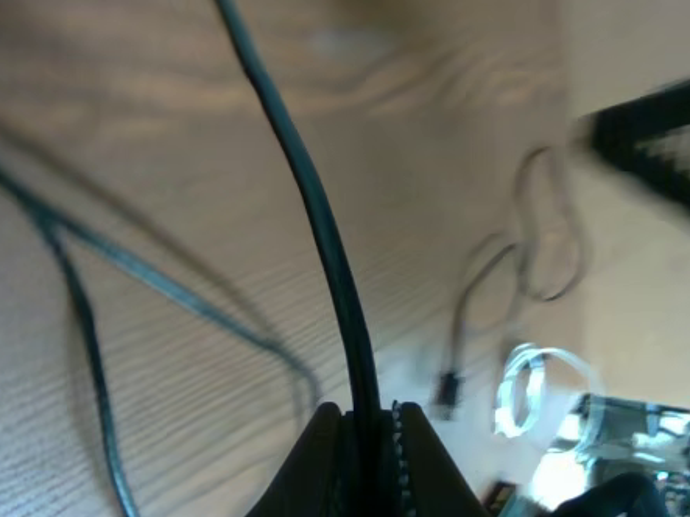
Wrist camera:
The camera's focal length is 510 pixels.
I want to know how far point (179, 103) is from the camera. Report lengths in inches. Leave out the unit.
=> 9.3
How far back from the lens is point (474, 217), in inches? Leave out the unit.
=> 18.8
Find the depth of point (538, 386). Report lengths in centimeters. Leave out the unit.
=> 62.8
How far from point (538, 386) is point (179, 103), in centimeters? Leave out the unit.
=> 55.7
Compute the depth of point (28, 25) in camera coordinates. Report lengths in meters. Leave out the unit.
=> 0.189
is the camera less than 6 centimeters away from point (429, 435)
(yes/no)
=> no
